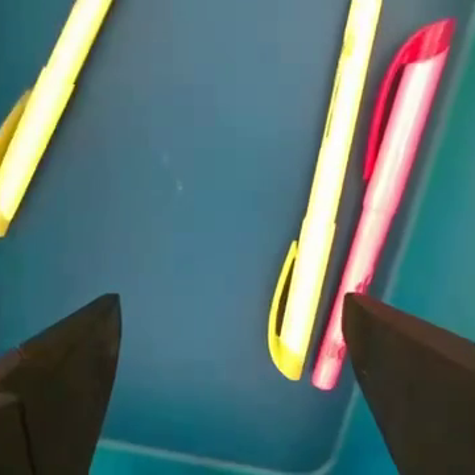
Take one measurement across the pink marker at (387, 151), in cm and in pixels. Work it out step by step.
Physical span ≈ 13.3 cm
Edges: (313, 383), (429, 25)
Apparent span = sqrt((429 - 313)^2 + (383 - 25)^2) = 376 px
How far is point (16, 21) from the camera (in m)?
0.145
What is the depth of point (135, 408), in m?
0.188
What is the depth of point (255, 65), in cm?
14.6
